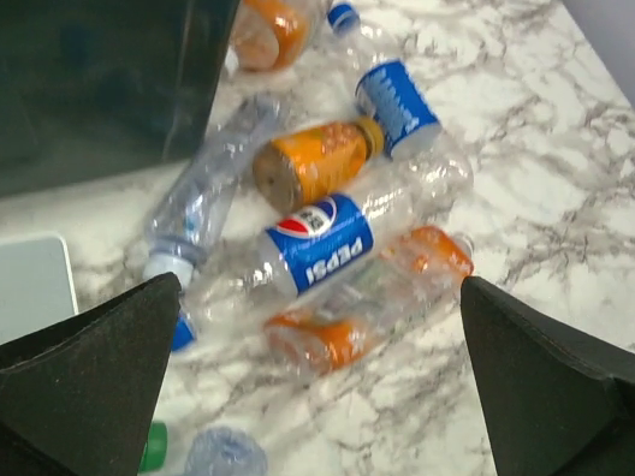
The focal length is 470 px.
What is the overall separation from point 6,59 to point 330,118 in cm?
29.4

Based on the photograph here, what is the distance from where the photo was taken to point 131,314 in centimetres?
11.8

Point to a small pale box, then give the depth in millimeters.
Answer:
(12, 293), 308 millimeters

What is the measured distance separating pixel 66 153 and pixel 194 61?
11.3 centimetres

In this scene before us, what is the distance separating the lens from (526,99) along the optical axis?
57.8 cm

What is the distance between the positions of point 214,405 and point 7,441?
0.276 m

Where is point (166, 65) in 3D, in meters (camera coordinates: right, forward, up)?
(-0.086, 0.271, 0.099)

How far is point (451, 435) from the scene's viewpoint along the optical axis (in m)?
0.377

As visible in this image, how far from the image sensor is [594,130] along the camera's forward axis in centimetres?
59.6

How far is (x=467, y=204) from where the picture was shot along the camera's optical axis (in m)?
0.479

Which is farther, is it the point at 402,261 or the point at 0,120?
the point at 402,261

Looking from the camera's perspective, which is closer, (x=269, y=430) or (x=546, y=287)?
(x=269, y=430)

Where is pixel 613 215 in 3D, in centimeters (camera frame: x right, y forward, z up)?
(35.3, 54.1, 2.6)

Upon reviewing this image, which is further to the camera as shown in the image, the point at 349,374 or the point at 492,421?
the point at 349,374

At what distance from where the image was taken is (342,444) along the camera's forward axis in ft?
1.152

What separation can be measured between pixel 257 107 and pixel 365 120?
0.103 m

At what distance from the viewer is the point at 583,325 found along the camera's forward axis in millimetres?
461

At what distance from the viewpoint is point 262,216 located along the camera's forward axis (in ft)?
1.337
